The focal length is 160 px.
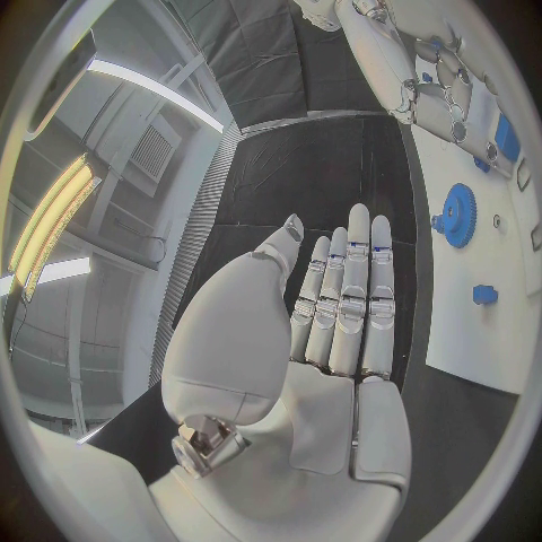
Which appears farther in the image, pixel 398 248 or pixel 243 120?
pixel 243 120

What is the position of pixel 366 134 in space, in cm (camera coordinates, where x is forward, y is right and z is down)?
(72.1, 60.1, -71.9)

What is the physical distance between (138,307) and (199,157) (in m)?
1.516

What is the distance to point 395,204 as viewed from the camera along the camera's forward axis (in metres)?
0.575

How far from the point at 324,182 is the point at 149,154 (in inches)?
76.86

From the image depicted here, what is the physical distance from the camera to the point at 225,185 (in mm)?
1143

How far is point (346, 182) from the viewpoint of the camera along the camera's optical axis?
2.345 ft

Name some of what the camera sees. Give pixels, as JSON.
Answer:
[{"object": "blue gear", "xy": [460, 215]}]

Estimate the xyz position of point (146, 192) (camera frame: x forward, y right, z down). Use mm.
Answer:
(1362, -1526, -783)

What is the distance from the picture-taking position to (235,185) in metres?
1.083

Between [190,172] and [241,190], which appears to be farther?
[190,172]

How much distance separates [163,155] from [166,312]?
150.9 cm

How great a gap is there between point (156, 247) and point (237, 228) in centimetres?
115.1

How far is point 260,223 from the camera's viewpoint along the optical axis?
893mm

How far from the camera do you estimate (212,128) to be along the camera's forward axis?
1.525m

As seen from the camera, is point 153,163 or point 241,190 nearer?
point 241,190

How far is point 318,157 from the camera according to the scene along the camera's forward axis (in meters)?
0.827

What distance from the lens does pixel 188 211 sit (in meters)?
1.313
